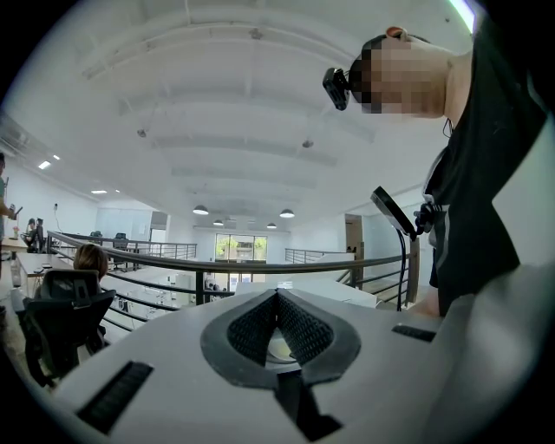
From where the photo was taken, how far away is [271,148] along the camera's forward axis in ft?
11.161

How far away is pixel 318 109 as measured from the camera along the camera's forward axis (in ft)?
6.800

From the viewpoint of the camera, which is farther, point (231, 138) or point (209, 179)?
point (209, 179)

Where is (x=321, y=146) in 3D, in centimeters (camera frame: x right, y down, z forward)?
(123.1, -213.7, 329.4)

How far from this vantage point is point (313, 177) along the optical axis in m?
4.713

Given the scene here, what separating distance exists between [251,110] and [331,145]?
2.267 m

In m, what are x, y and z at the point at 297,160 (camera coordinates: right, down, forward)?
(0.641, -1.954, 3.883)

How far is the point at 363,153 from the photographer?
2843 mm

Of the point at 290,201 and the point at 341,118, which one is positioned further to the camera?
the point at 290,201

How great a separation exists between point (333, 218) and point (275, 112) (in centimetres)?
376.6

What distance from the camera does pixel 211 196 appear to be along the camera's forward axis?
5.594 metres

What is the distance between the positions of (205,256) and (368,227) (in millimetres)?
7656

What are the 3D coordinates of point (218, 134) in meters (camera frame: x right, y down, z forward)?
(-1.517, -2.281, 2.861)

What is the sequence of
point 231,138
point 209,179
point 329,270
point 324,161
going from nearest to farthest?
point 329,270
point 231,138
point 324,161
point 209,179

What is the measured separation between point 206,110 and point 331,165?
12.215 feet

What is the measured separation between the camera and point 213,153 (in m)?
3.474

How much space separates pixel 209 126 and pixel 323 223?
4886 millimetres

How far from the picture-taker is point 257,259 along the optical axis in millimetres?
6794

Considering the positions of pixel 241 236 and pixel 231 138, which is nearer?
pixel 231 138

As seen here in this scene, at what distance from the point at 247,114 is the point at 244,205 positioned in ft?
15.547

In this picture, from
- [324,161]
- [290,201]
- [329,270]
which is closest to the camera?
[329,270]

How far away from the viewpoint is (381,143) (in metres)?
2.312

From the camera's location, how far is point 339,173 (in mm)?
3754
